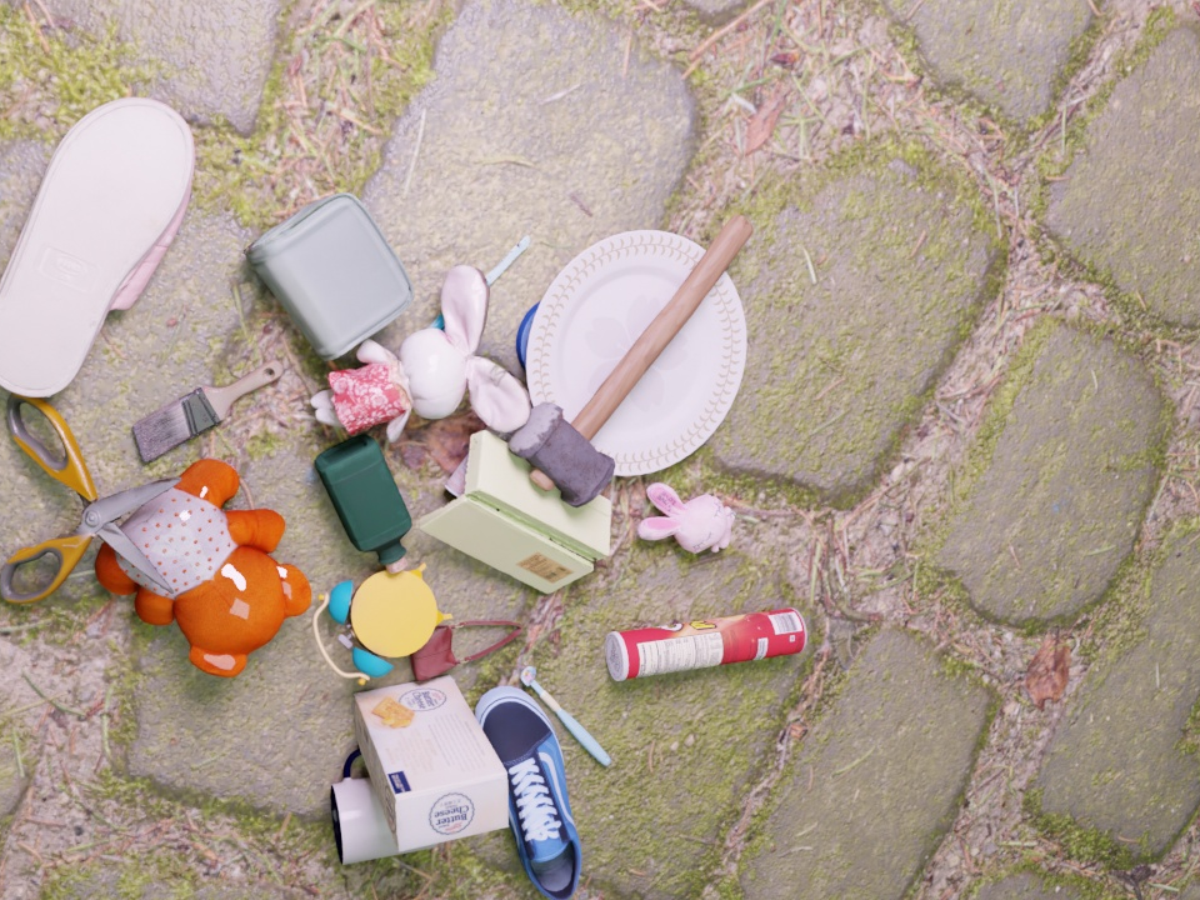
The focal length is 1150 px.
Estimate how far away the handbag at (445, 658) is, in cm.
117.3
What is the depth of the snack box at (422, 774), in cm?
108.6
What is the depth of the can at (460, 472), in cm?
112.2
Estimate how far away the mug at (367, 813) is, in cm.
116.6
